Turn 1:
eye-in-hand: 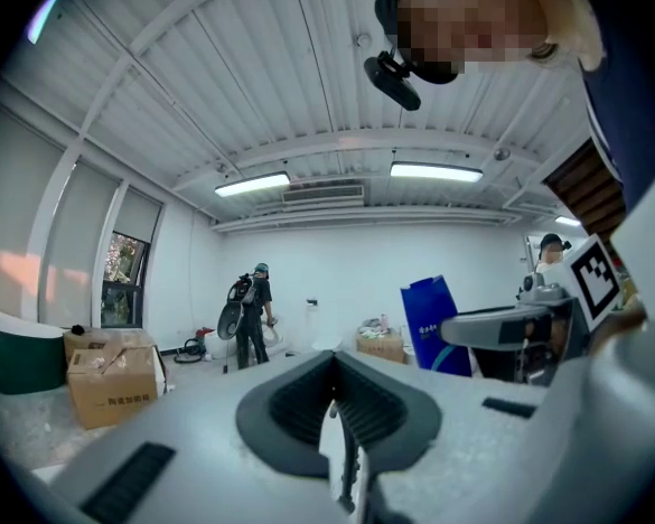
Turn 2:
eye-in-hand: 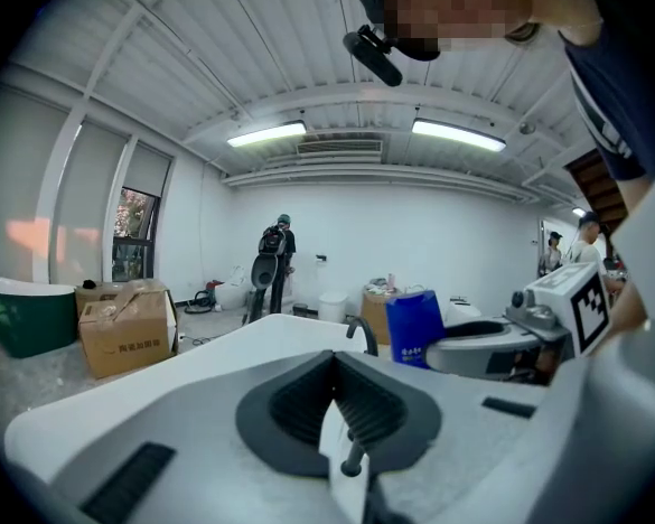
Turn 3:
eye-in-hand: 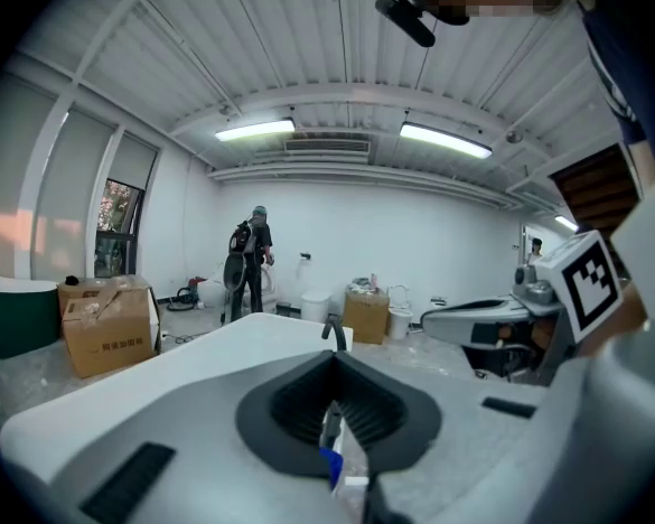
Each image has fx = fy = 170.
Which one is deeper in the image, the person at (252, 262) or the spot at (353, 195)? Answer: Between the spot at (353, 195) and the person at (252, 262), the more distant from the lens is the spot at (353, 195).
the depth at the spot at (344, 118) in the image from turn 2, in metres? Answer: The distance from the camera to the spot at (344, 118) in the image from turn 2 comes out to 1.82 m.
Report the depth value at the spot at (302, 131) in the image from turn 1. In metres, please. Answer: The spot at (302, 131) in the image from turn 1 appears at a camera distance of 1.59 m.
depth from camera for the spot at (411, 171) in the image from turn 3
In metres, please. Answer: The camera is separated from the spot at (411, 171) in the image from turn 3 by 2.28 m.
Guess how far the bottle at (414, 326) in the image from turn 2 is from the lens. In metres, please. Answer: The depth of the bottle at (414, 326) in the image from turn 2 is 0.15 m.
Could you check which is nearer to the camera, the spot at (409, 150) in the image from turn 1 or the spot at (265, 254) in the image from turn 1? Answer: Of the spot at (409, 150) in the image from turn 1 and the spot at (265, 254) in the image from turn 1, the lower depth value goes to the spot at (409, 150) in the image from turn 1.
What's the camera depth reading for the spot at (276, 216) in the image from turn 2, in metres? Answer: The spot at (276, 216) in the image from turn 2 lies at roughly 3.16 m from the camera.
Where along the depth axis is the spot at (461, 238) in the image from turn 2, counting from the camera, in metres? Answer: Looking through the camera, the spot at (461, 238) in the image from turn 2 is about 2.41 m away.
